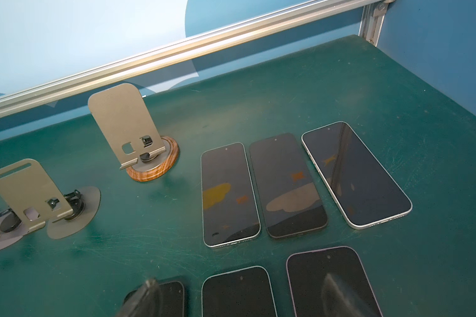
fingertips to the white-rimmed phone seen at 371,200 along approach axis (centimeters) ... 13.6
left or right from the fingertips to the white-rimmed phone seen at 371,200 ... right
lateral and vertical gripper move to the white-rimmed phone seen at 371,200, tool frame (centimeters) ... 15.5 right, 5.4 down
